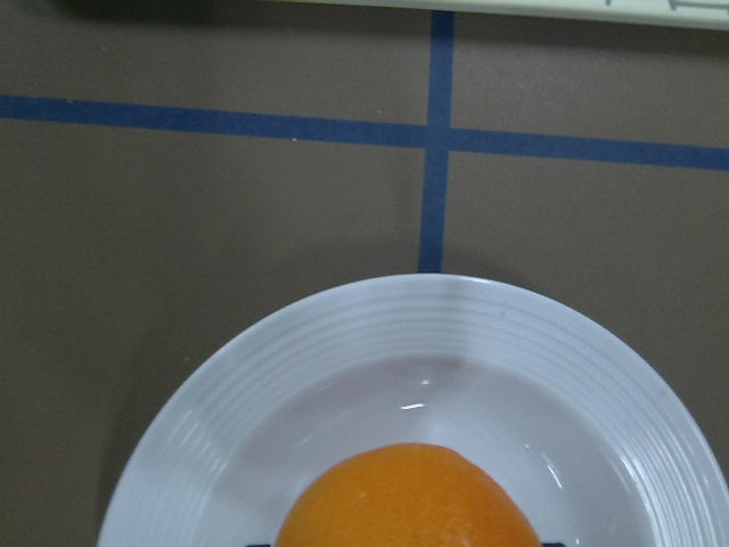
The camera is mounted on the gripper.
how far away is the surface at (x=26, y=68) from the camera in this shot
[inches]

Around 8.7 in.

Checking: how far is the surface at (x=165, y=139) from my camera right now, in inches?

That's 8.7 in.

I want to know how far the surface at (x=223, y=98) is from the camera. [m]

About 0.223 m.

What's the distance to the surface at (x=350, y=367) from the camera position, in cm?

Maybe 18.7 cm.

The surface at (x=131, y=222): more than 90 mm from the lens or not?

Yes

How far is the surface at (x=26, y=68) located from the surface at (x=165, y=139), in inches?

Roughly 2.6 in.

